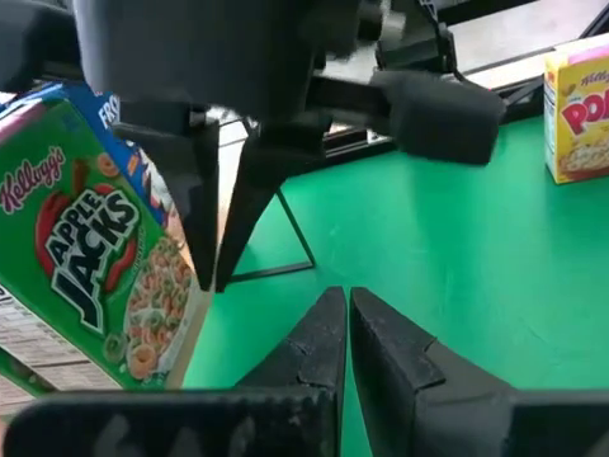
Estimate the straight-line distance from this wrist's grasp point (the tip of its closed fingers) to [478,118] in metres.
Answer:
0.078

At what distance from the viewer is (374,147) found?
0.562 m

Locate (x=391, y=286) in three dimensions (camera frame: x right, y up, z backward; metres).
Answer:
(0.081, -0.054, -0.382)

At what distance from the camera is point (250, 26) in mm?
83

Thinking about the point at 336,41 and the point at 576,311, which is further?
the point at 576,311

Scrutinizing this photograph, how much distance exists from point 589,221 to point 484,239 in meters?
0.088

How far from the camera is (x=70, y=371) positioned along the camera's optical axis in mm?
170

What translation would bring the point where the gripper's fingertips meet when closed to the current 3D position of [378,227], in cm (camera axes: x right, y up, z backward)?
(7.0, 2.1, -34.2)

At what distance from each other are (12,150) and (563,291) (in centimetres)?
35.7

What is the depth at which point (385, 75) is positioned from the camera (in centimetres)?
15.5

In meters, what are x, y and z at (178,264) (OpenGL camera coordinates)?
(-0.068, -0.020, -0.223)

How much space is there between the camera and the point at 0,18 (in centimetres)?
12.0

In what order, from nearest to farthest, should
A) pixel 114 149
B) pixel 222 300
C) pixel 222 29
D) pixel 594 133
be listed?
pixel 222 29 → pixel 114 149 → pixel 594 133 → pixel 222 300

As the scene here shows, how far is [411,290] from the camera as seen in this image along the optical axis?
0.369 m

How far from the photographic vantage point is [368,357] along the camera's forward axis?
0.263 feet

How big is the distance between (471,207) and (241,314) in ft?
0.859

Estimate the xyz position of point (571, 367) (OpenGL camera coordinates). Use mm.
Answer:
(179, -93, -270)

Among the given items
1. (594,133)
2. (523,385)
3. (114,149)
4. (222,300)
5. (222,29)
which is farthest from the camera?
(222,300)

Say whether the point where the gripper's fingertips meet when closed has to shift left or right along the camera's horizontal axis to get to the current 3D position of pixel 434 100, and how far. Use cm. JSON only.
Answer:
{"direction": "right", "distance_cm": 3.1}

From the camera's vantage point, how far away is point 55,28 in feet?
0.423

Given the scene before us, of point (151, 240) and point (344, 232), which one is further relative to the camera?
point (344, 232)

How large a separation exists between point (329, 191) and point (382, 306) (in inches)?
17.83

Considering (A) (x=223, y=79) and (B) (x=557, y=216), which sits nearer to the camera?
(A) (x=223, y=79)

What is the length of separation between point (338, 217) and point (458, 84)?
35.3 cm

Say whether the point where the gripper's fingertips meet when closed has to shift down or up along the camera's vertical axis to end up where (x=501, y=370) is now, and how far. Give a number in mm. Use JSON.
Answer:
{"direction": "down", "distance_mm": 80}

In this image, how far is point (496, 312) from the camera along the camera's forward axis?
1.055 feet

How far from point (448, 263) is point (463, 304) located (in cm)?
4.9
